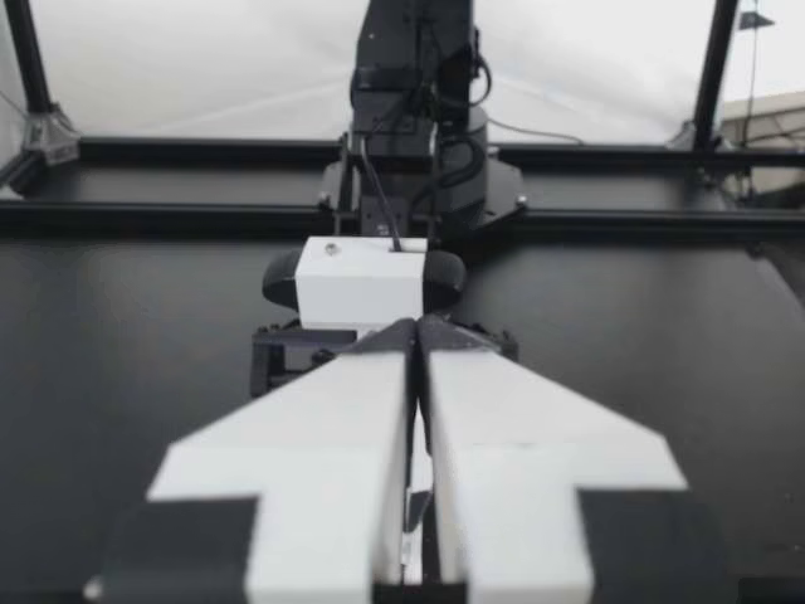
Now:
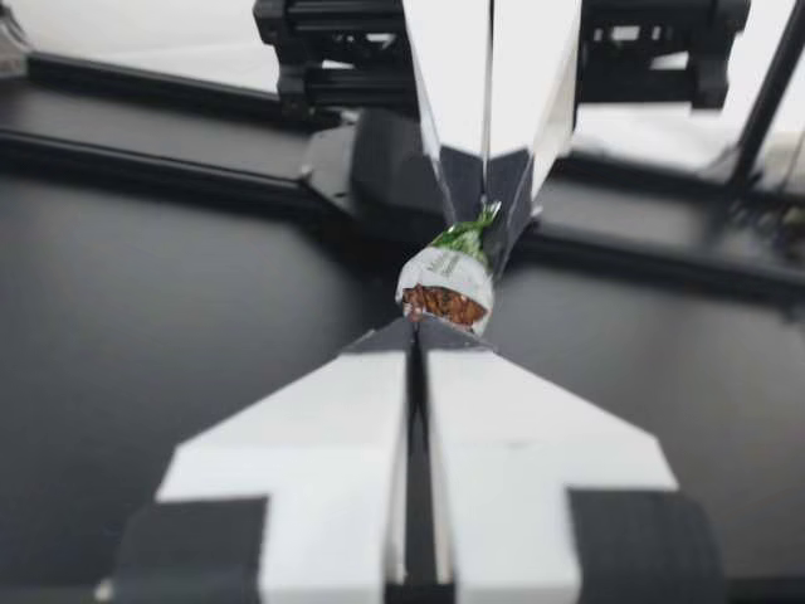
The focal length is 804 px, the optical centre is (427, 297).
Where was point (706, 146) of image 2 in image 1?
[667, 126]
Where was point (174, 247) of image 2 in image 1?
[224, 273]
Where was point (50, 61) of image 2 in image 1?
[98, 142]
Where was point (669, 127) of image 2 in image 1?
[636, 112]
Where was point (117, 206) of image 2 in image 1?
[172, 249]
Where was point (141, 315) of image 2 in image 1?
[207, 327]
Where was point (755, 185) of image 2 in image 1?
[717, 148]
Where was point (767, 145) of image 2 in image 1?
[720, 116]
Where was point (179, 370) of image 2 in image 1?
[245, 363]
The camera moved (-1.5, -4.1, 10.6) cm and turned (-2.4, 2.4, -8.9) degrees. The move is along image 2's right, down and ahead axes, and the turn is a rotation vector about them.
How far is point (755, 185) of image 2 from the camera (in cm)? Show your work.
Same point in image 1: (717, 148)
Lens distortion: small
Corrected for the turn = (717, 148) rotated by (2.4, -2.4, 8.9) degrees = (703, 159)
Disparity in x = 703 - 755 = -52 px
Pixels from centre = 703 - 427 = 276 px
Depth = (focal length · move right - pixels from centre · move ahead) / disparity = (804 · (-1.5) - 276 · 10.6) / (-52) = (-1206 - 2925.6) / (-52) = -4131.6 / (-52) = 79.5 cm
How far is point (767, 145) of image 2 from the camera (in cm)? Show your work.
Same point in image 1: (720, 116)
Lens distortion: small
Corrected for the turn = (720, 116) rotated by (2.4, -2.4, 8.9) degrees = (712, 128)
Disparity in x = 712 - 767 = -55 px
Pixels from centre = 712 - 427 = 285 px
Depth = (focal length · move right - pixels from centre · move ahead) / disparity = (804 · (-1.5) - 285 · 10.6) / (-55) = (-1206 - 3021) / (-55) = -4227 / (-55) = 76.9 cm
